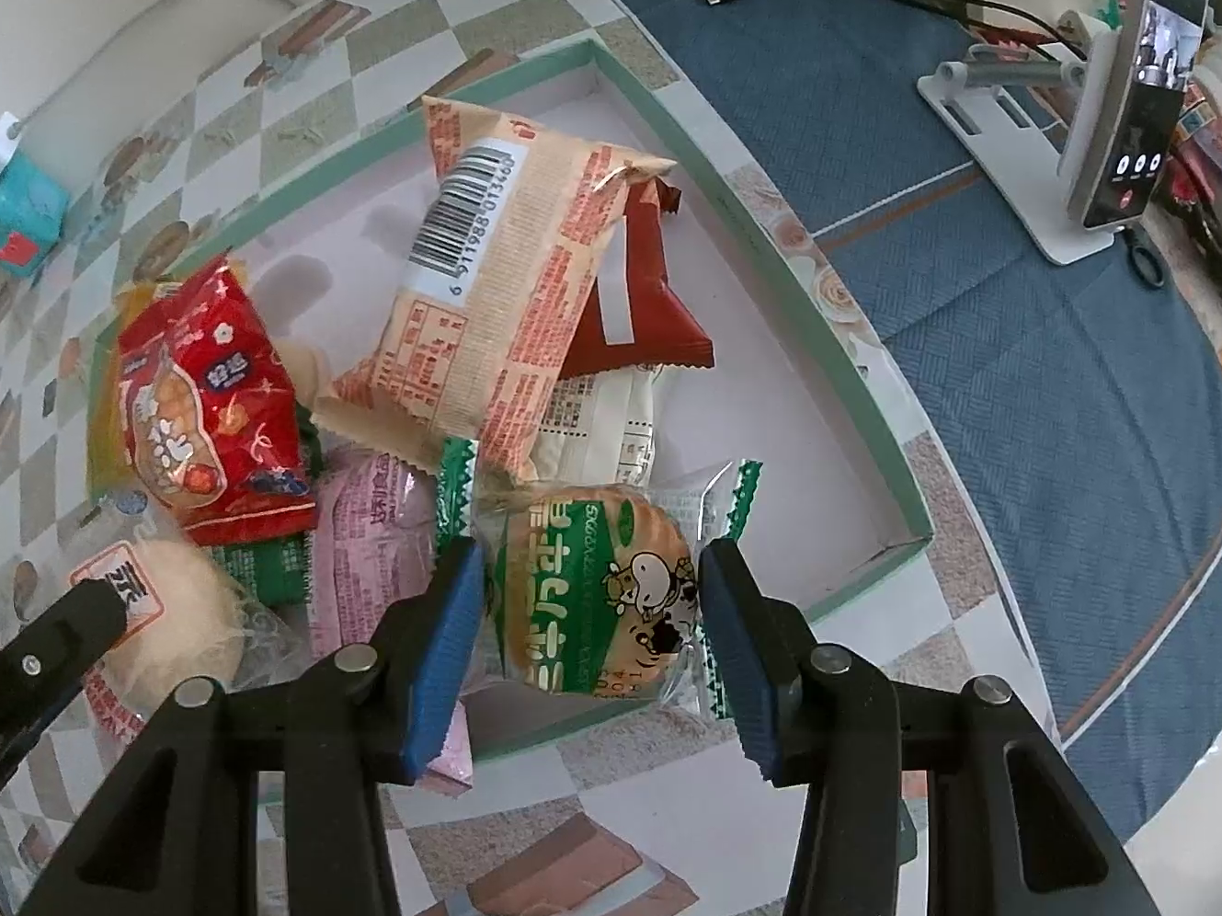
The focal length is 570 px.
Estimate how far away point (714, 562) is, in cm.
10.4
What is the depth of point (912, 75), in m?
0.214
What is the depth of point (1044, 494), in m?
0.150
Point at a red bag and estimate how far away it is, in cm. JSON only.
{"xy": [207, 417], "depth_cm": 13.8}
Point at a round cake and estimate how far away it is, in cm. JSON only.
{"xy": [595, 591], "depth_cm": 11.7}
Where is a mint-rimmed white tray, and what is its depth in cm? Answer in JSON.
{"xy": [793, 429], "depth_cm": 17.1}
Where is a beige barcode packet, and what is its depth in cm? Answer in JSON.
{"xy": [503, 287], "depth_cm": 12.0}
